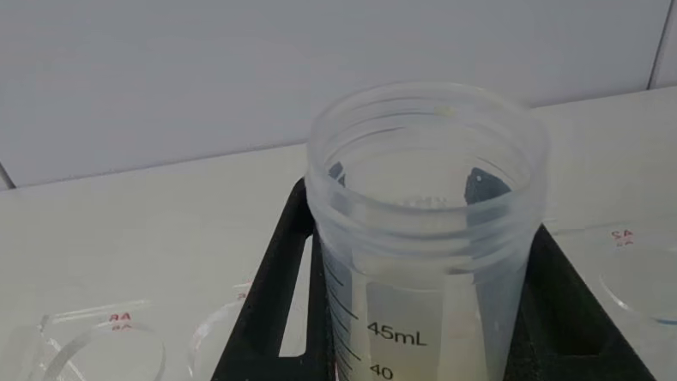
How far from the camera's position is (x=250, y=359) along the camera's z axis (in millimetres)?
76

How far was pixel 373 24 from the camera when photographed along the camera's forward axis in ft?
0.97

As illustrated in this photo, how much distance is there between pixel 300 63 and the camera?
30.8 cm

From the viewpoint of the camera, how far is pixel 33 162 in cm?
33.2

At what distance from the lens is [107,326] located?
0.25 metres

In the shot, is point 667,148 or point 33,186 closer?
point 667,148

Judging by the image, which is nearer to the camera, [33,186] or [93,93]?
[93,93]

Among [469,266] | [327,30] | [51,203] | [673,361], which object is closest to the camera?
[469,266]

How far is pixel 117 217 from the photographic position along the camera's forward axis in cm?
30.9

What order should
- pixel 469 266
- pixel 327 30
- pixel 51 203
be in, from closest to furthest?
pixel 469 266
pixel 327 30
pixel 51 203

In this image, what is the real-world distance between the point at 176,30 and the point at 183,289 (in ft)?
0.43

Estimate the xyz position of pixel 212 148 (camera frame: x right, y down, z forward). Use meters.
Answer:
(-0.075, -0.025, 0.337)

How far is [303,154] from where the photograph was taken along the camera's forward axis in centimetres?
33.1

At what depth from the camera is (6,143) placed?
1.061ft

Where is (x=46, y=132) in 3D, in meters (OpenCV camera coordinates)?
(-0.165, -0.033, 0.321)

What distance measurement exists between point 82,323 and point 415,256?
0.22 m

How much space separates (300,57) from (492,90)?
11.5 centimetres

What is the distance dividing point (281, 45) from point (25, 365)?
0.640ft

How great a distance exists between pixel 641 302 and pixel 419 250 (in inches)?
7.54

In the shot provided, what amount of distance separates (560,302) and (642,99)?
298 millimetres

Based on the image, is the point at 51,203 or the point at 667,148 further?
the point at 51,203

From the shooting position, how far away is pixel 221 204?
30.6 centimetres

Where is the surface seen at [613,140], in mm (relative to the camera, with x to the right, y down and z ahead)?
(156, -29, 309)
